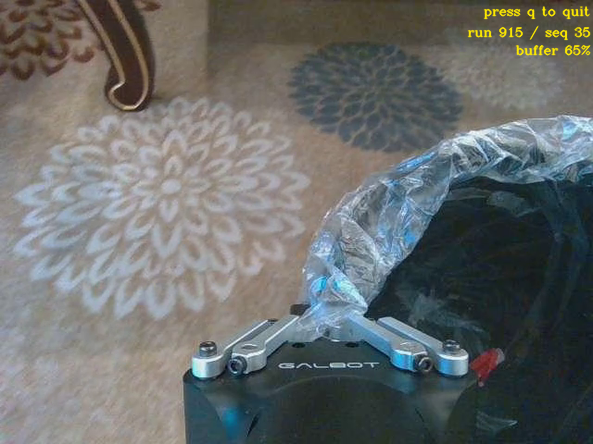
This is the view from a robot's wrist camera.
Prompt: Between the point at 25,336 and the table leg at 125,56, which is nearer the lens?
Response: point at 25,336

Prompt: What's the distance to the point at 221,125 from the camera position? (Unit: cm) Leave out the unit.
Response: 68.8

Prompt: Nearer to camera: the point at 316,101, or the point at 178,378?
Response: point at 178,378

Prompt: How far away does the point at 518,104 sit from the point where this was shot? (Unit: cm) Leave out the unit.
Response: 80.7

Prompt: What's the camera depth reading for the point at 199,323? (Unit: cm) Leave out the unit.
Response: 48.2

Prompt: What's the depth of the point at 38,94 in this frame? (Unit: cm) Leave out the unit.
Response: 68.9

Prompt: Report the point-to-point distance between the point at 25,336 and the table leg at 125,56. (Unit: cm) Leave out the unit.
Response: 45.0

